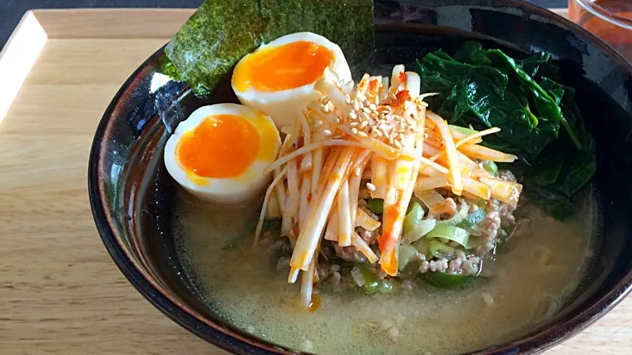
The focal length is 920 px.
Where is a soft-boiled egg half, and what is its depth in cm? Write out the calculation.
Pixel: (222, 152)
Edge pixels: (166, 166), (279, 138)
Span in pixels = sqrt((279 - 166)^2 + (166 - 138)^2) = 116 px
Physical span: about 4.4 cm
Depth = focal length * physical span / span in pixels = 920 * 4.4 / 116 = 34.9 cm
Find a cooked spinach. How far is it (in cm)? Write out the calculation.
Pixel: (518, 116)
Edge pixels: (435, 51), (586, 183)
Span in pixels = sqrt((586 - 435)^2 + (183 - 51)^2) = 201 px
Physical span: about 7.9 cm
Depth = focal length * physical span / span in pixels = 920 * 7.9 / 201 = 36.2 cm
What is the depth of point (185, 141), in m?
0.343
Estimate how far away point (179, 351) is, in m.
0.329
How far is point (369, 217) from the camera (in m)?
0.322
